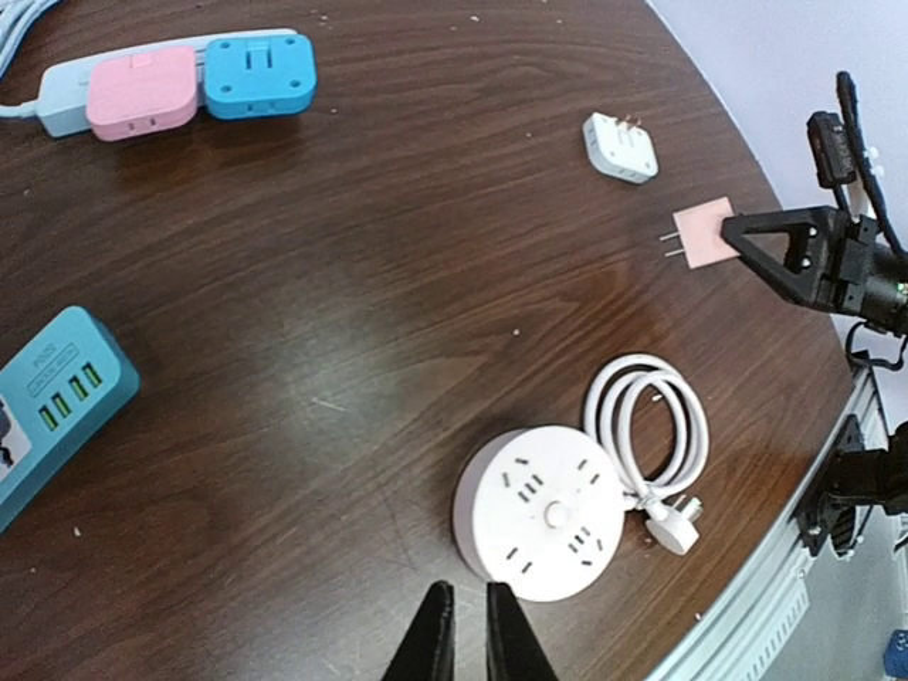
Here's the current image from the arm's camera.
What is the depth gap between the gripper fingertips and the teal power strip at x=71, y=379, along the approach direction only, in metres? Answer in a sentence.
The along-axis distance from the fingertips to the teal power strip at x=71, y=379 works out to 0.085 m.
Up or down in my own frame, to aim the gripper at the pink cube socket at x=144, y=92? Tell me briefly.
It's up in the gripper's frame.
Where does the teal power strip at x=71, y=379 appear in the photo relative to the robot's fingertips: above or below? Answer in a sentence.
In the photo, the teal power strip at x=71, y=379 is above the robot's fingertips.
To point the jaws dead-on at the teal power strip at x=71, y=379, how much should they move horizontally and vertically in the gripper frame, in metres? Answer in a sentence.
You point straight at the teal power strip at x=71, y=379 after moving 0.185 m to the left and 0.007 m up.
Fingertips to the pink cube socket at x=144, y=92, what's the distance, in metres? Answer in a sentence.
Measured from the fingertips, the pink cube socket at x=144, y=92 is 0.283 m away.
